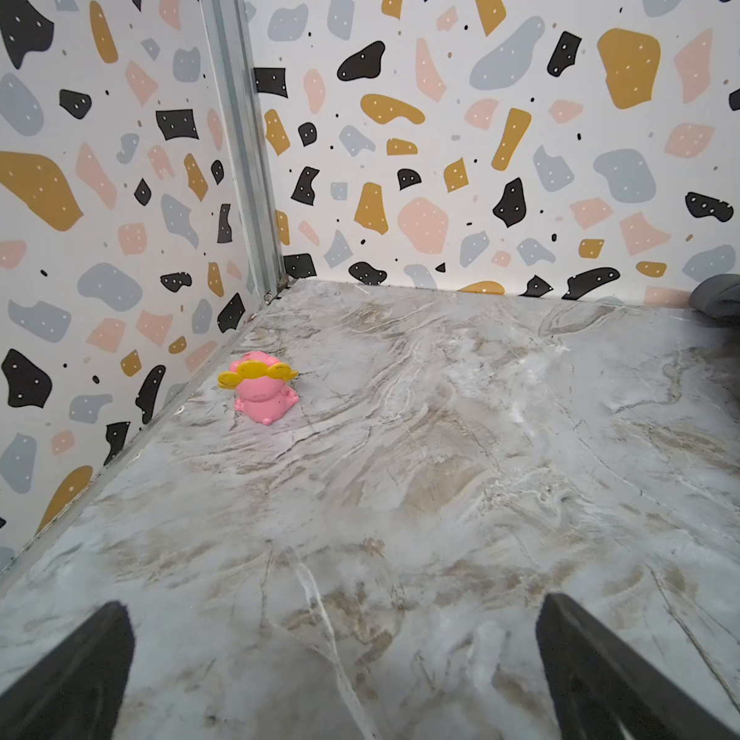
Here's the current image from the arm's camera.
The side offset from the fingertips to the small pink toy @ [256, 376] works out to 50 mm left.
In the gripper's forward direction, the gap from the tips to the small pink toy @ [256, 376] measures 200 mm.
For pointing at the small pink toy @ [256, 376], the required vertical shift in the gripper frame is down.
